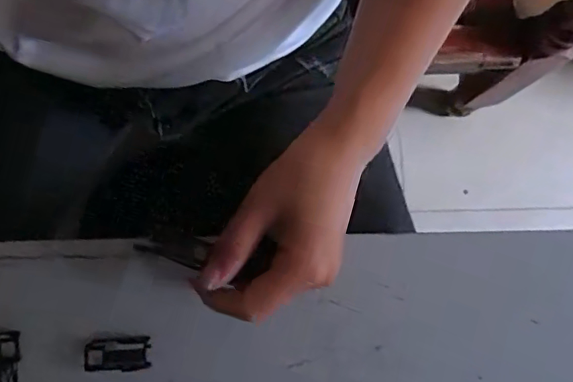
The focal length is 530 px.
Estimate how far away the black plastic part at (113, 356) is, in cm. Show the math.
Edges: (83, 354), (148, 354)
True size ≈ 4.1 cm
Apparent size = 148 - 83 = 65 px
Depth = focal length · true size / apparent size = 530 · 4.1 / 65 = 33.4 cm
